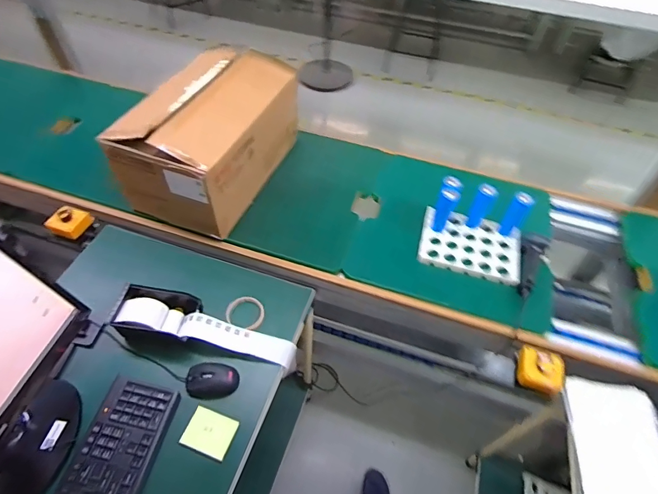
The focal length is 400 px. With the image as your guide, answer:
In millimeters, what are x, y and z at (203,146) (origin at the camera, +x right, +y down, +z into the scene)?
(-329, -263, 1057)

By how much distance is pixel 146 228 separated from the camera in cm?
113.0

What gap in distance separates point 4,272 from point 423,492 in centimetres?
131.4

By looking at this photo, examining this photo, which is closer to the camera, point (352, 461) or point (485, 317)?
point (485, 317)

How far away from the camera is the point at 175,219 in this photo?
1110 millimetres

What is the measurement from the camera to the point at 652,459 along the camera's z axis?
0.80m

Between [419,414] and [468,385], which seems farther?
[419,414]

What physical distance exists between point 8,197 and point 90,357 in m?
0.99

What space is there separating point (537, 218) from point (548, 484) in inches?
31.78

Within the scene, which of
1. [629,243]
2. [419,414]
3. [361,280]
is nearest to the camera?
[361,280]

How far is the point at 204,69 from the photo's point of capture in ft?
3.76

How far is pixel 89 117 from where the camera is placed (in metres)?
1.78

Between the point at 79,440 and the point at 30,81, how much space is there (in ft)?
5.03

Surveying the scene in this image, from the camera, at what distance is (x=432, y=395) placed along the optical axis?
4.400ft

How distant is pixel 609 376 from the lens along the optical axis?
0.90 meters

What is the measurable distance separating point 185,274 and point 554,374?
92.6 cm

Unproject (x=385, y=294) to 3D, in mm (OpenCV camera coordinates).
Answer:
(144, 120, 1025)

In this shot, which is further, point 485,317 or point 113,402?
point 485,317

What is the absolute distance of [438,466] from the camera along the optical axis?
1343 millimetres

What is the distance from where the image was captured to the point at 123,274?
1083 mm

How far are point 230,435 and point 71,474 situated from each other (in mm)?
280

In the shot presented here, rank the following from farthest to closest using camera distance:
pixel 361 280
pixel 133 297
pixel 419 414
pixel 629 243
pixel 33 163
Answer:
1. pixel 33 163
2. pixel 419 414
3. pixel 629 243
4. pixel 361 280
5. pixel 133 297

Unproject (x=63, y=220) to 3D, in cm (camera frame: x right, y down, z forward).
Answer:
(-71.8, -7.2, 109.2)
